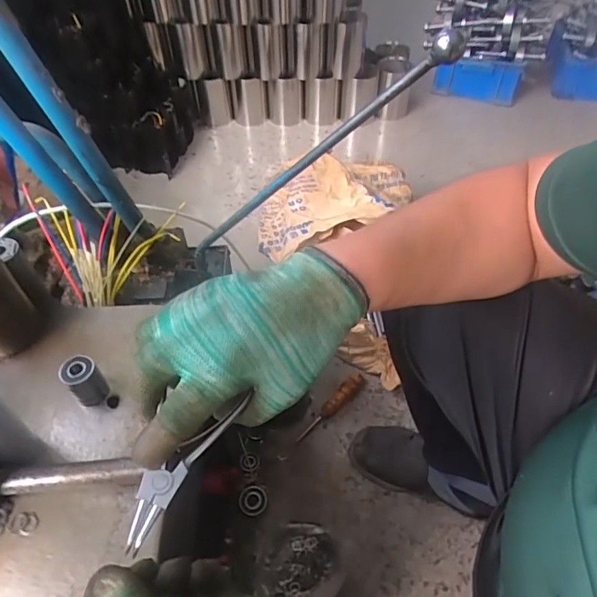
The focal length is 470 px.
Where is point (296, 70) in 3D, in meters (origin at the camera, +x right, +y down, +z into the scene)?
(-0.008, -0.760, 1.566)

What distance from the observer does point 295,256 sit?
12.69 inches

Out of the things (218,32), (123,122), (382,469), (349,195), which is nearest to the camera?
(382,469)

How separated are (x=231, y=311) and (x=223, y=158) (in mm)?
1349

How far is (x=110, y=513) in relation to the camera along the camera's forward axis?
386mm

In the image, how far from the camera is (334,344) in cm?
30.8

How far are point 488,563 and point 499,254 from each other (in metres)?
0.28

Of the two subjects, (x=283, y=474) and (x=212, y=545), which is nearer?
(x=212, y=545)

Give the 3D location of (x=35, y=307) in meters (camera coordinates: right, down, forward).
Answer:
(-0.285, 0.010, 0.509)

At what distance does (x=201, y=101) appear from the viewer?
1.61m

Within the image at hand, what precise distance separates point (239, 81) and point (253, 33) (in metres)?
0.16

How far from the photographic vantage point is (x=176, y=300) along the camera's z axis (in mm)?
320

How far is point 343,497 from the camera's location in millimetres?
823

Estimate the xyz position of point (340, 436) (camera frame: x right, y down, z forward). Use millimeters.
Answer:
(80, 263, 892)

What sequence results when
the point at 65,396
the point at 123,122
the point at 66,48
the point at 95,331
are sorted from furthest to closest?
the point at 123,122
the point at 66,48
the point at 95,331
the point at 65,396

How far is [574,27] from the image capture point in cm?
154.2

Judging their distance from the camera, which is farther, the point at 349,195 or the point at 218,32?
the point at 218,32

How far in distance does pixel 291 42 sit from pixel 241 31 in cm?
16.5

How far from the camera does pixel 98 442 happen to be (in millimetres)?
427

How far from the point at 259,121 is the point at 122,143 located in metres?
0.50

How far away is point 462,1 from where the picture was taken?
1.45m

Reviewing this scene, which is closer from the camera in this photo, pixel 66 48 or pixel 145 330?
pixel 145 330

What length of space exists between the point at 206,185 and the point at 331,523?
1.02 m
